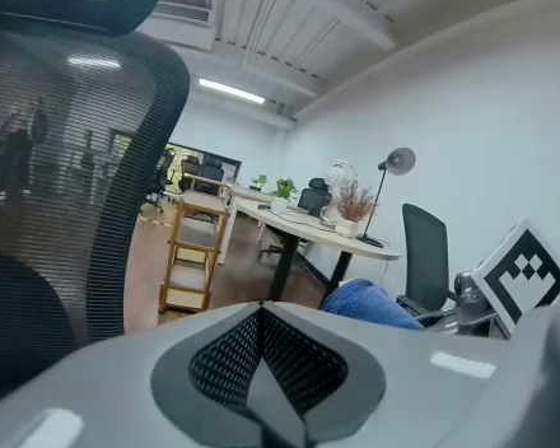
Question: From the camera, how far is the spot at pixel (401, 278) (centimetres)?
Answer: 136.8

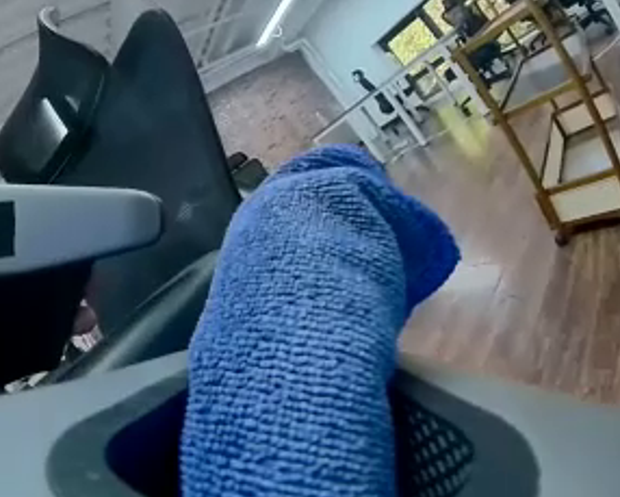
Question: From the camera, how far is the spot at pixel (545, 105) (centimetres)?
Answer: 175.2

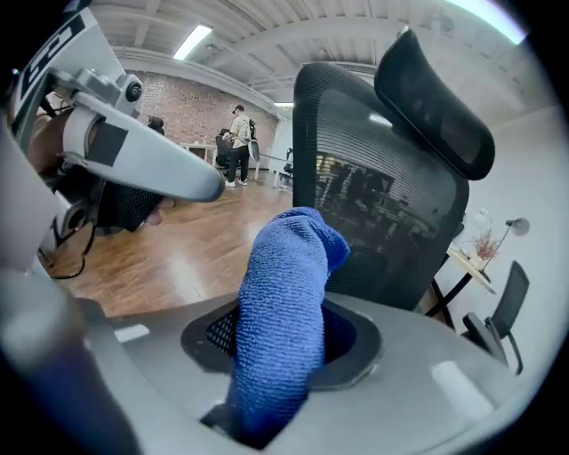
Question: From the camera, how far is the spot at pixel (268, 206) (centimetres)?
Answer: 225.1

